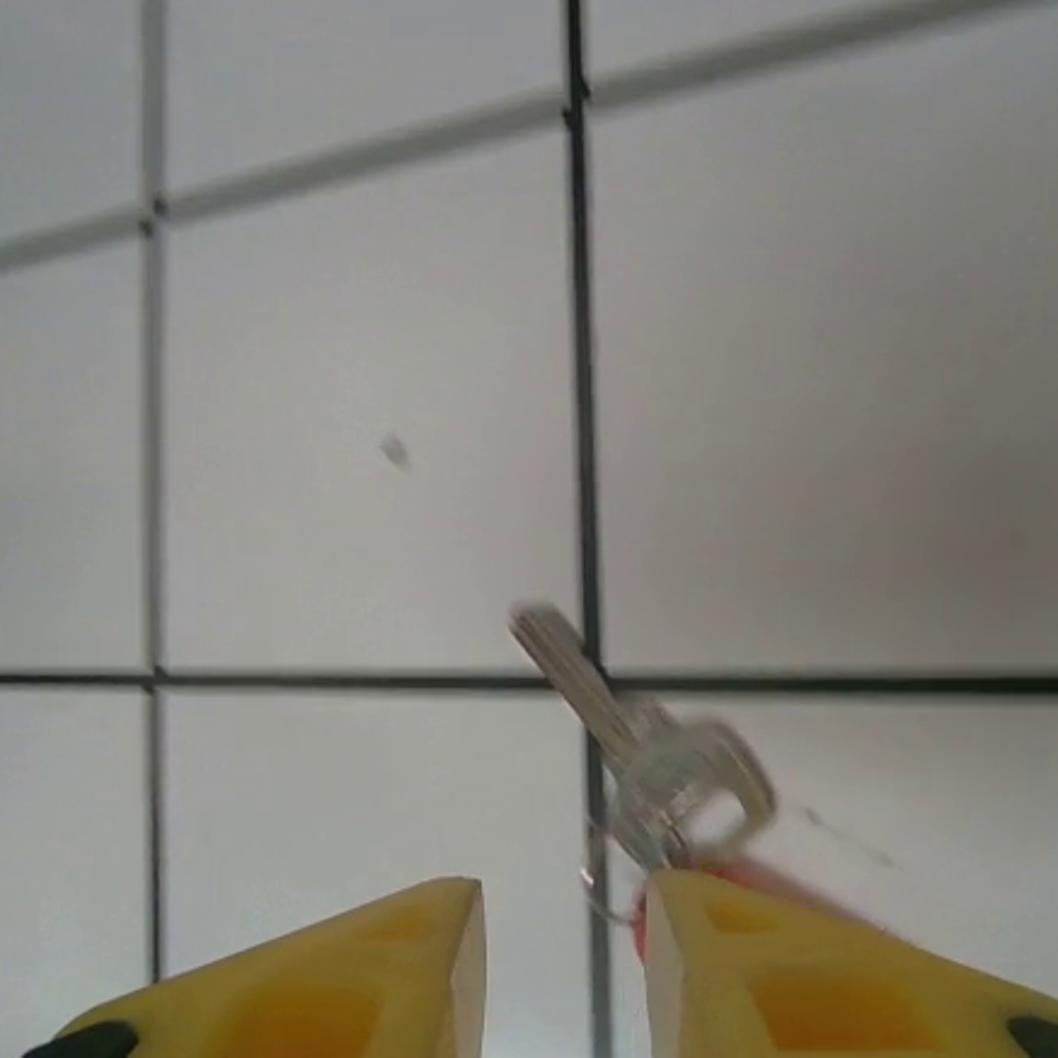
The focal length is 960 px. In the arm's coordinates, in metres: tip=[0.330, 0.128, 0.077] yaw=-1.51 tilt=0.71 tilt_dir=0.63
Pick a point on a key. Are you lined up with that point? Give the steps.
Key: at (671, 766)
Going straight down, the gripper lands at: (731, 828)
Offset right in the image: about -0.009 m
Offset up in the image: about 0.010 m
Image right, in the arm's axes = (cos(yaw), sin(yaw)) = (cos(-1.51), sin(-1.51)) = (0.061, -0.998)
Image up, in the arm's axes = (-sin(yaw), cos(yaw)) = (0.998, 0.061)
Move = offset right * image right + offset up * image up = -0.009 * (0.061, -0.998) + 0.010 * (0.998, 0.061) = (0.009, 0.010) m
Goal = tip + move = (0.330, 0.128) + (0.009, 0.010) = (0.339, 0.138) m
Distance to move = sqrt(0.009^2 + 0.010^2) = 0.013 m
Lined up (within 0.02 m)? 0.013 < 0.02, so yes
